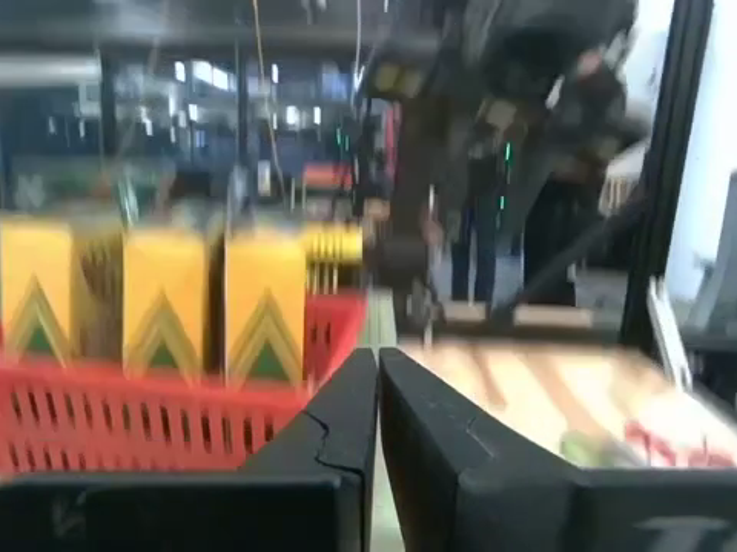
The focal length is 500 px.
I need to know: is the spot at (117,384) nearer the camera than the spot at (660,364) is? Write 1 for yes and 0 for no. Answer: 1
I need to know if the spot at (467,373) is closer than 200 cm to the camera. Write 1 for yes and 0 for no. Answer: 1
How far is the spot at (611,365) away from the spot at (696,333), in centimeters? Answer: 20.0 cm
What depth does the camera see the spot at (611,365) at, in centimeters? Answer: 72.5 cm
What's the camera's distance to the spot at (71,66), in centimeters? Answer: 464.7 cm
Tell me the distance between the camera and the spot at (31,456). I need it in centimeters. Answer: 17.7 cm
